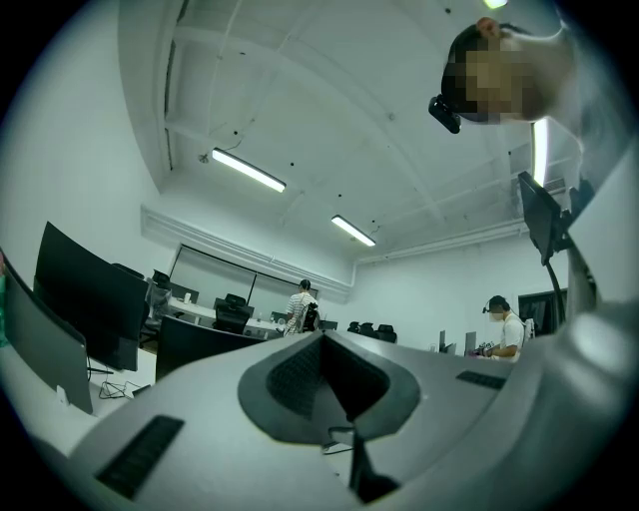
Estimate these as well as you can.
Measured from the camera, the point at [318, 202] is 2.92 meters away.
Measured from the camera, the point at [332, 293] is 4.42 meters away.
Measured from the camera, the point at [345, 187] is 2.69 meters away.
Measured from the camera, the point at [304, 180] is 2.70 meters away.
